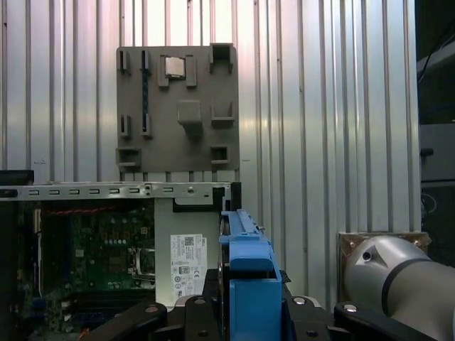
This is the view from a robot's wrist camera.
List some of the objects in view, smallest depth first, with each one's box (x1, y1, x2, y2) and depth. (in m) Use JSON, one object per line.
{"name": "gray plastic fixture board", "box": [117, 44, 240, 173], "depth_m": 0.457}
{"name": "green motherboard", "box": [18, 200, 155, 335], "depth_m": 0.463}

